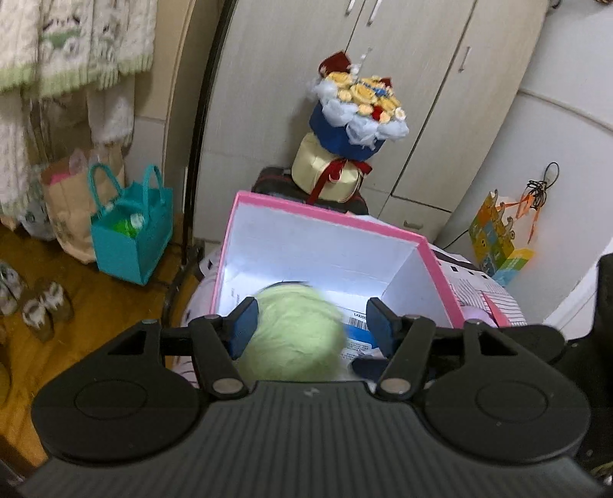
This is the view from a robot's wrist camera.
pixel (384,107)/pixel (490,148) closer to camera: pixel (384,107)
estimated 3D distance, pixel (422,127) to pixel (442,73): 21.5 cm
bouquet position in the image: (353,126)
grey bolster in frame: no
